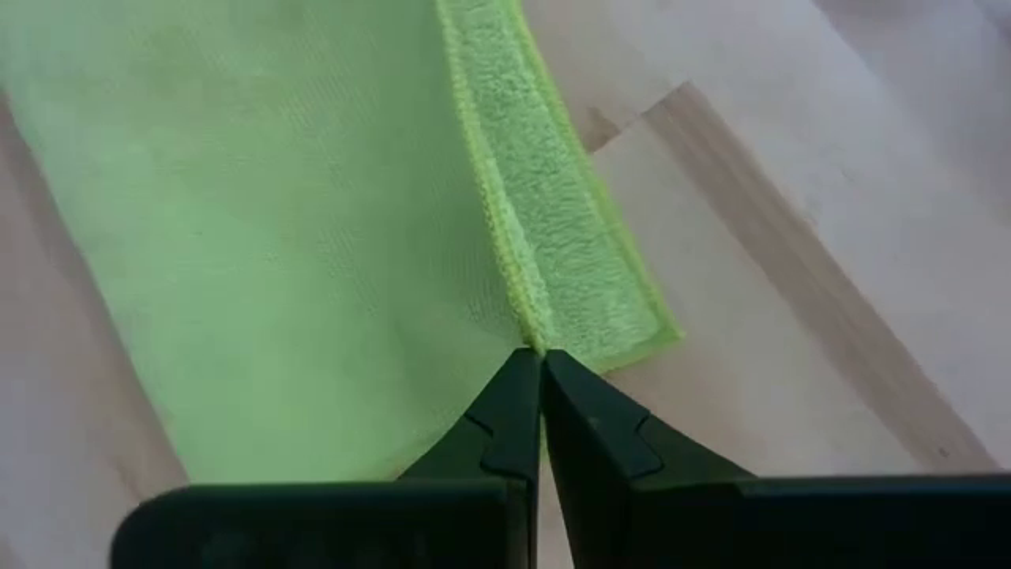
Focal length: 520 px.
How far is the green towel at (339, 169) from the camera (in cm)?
16.9
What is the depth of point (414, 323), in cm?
16.2
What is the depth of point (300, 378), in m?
0.163
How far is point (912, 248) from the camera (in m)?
0.154
